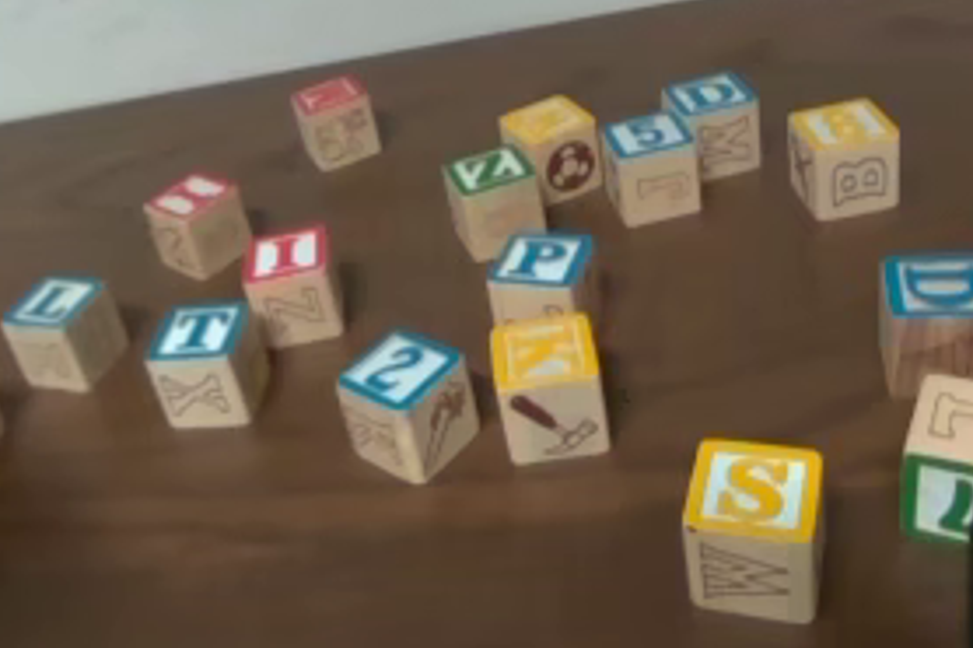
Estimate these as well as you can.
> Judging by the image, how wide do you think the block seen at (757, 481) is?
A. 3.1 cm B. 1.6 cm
A.
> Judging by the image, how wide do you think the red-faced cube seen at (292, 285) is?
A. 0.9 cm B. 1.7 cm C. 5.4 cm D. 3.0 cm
D.
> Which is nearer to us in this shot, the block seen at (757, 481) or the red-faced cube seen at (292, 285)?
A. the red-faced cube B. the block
B.
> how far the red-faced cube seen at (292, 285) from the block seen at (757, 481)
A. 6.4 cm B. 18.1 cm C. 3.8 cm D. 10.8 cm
B.
